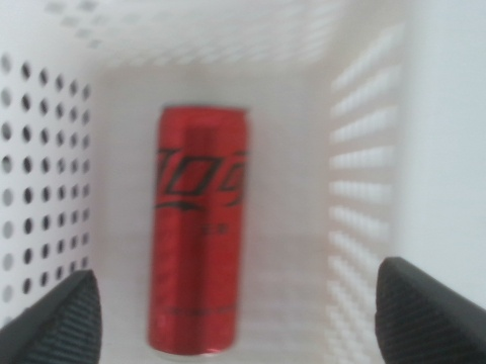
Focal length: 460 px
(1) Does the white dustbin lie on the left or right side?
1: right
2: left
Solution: 1
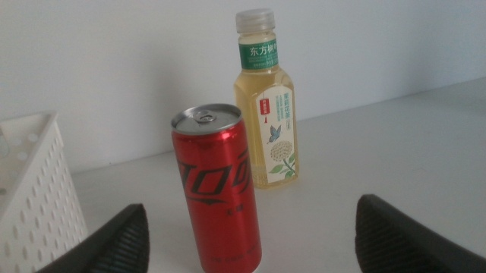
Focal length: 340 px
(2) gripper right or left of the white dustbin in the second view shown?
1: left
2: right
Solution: 2
